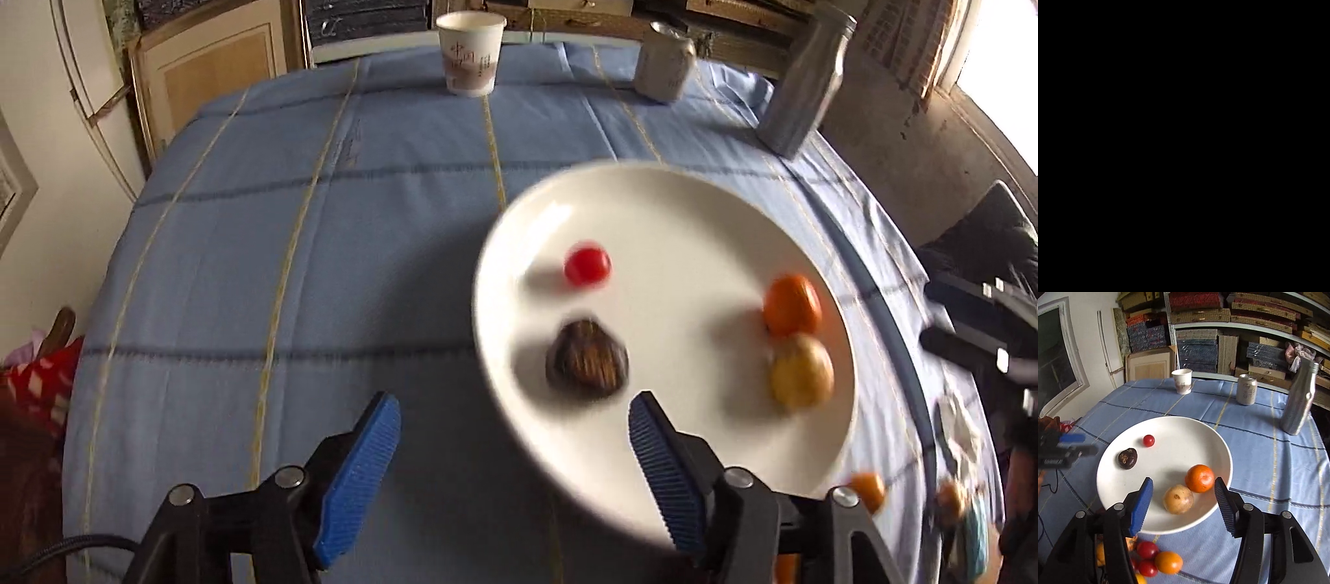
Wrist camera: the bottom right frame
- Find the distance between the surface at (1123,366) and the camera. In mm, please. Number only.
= 1415
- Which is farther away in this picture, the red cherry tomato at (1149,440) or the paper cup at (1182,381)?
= paper cup
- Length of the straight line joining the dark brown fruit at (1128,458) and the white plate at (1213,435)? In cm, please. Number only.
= 17.8
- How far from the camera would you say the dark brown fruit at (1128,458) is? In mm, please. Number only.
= 257
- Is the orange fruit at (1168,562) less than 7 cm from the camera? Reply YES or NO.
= NO
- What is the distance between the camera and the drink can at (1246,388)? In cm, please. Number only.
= 36.9
